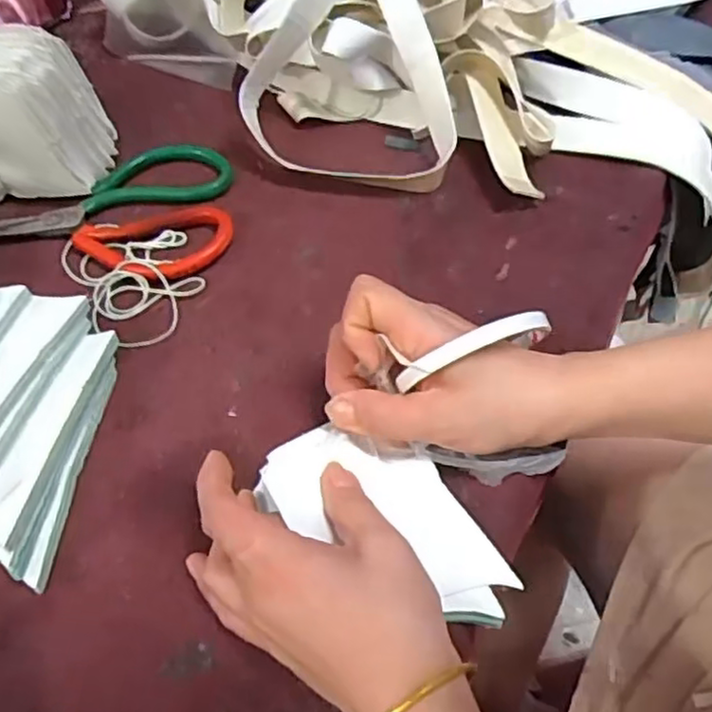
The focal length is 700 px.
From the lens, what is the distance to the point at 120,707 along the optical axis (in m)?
0.307

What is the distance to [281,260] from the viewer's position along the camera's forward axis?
44.7 centimetres

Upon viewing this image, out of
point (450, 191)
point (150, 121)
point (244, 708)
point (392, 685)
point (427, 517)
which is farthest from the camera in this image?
point (150, 121)

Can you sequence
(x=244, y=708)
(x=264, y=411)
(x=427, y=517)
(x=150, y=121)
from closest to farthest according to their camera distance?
1. (x=244, y=708)
2. (x=427, y=517)
3. (x=264, y=411)
4. (x=150, y=121)

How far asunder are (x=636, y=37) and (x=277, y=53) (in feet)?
0.843

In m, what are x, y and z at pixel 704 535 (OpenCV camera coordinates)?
(0.205, 0.106, 0.407)

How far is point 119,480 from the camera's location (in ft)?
1.201

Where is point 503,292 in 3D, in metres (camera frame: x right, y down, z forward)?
(0.091, -0.039, 0.431)

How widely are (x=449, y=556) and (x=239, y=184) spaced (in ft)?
0.967

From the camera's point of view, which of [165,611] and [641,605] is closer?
[165,611]

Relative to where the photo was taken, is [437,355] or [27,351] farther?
[27,351]

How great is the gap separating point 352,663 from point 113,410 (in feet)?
0.687

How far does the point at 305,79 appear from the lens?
1.703ft

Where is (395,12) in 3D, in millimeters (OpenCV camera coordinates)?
(26, -223, 467)

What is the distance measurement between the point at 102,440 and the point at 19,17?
408 mm

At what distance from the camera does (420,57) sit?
464 millimetres

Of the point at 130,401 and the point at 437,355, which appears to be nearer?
the point at 437,355

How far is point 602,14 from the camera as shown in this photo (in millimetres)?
512

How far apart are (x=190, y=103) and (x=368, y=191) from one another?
6.69 inches

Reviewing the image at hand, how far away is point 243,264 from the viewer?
445mm

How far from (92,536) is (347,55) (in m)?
0.334

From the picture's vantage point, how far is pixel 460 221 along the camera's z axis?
1.503 feet

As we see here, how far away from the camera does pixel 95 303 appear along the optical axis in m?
0.438
